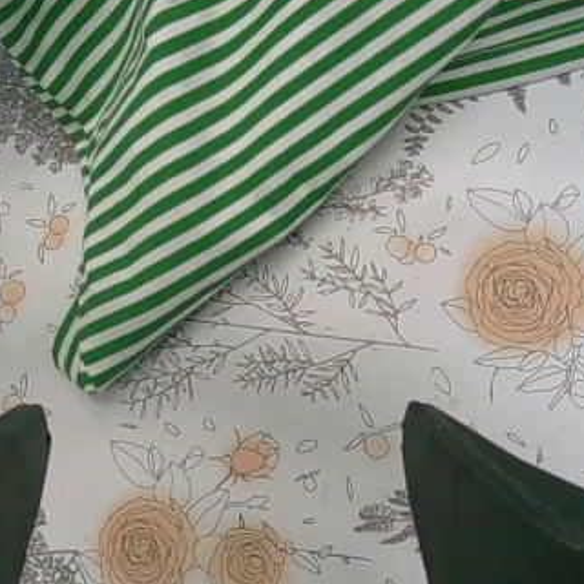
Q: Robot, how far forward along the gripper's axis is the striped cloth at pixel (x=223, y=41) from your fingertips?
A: 17.2 cm
